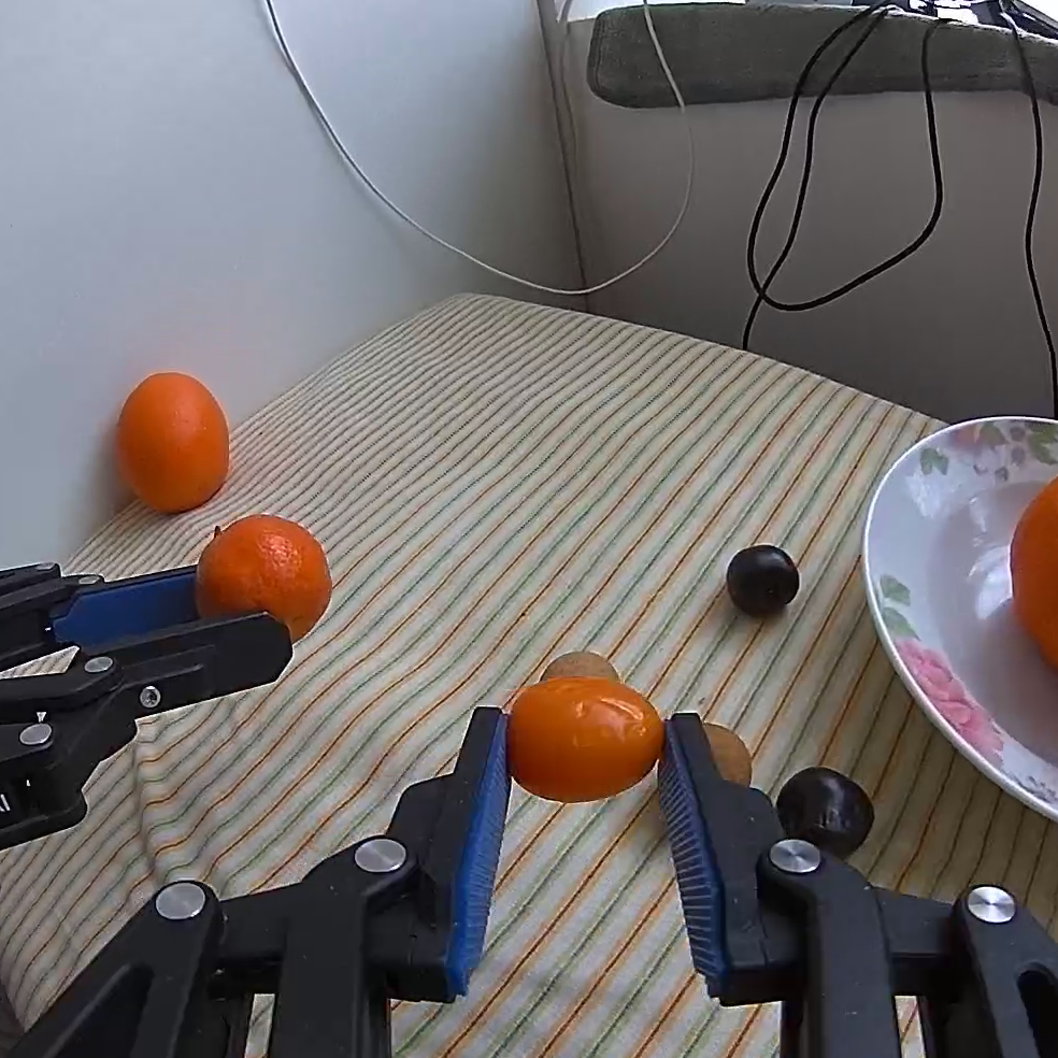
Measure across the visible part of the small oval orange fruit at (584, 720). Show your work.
Physical size ≈ 2.2 cm
Opposite edges: (584, 676), (584, 800)
Apparent size = 800 − 676 = 124 px
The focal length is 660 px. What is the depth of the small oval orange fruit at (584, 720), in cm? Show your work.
Depth = focal length × physical size ÷ apparent size = 660 × 2.2 ÷ 124 = 11.7 cm
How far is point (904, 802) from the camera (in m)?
0.161
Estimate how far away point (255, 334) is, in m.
0.355
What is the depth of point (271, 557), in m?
0.149
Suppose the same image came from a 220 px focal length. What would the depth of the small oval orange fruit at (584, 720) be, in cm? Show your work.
Depth = focal length × physical size ÷ apparent size = 220 × 2.2 ÷ 124 = 3.9 cm
